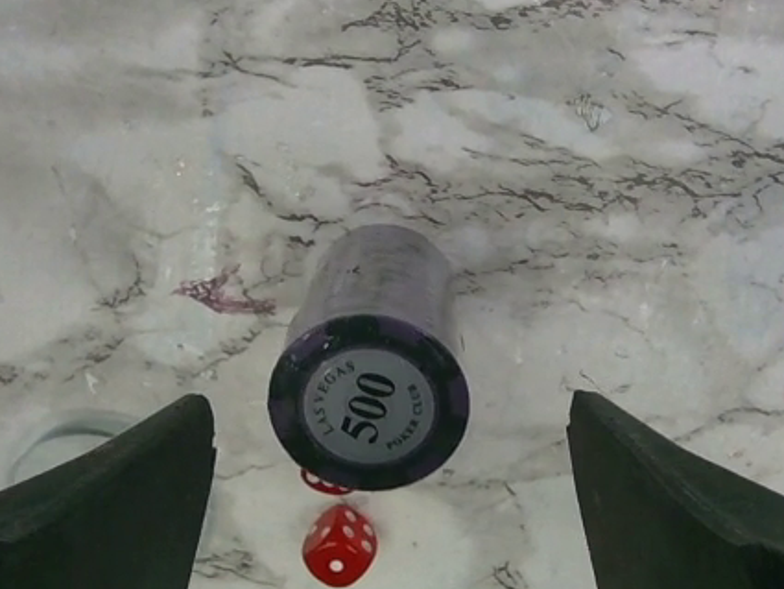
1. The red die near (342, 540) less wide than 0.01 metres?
No.
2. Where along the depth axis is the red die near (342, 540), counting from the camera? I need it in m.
About 0.219 metres.
